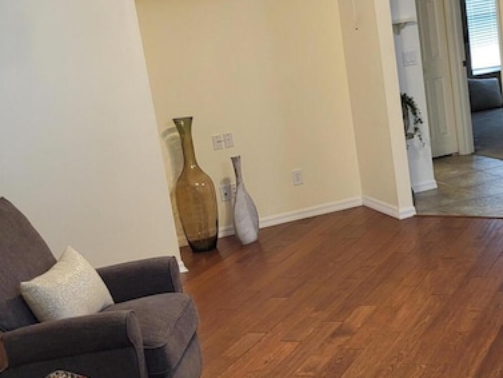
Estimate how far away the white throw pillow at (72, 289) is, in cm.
333.0
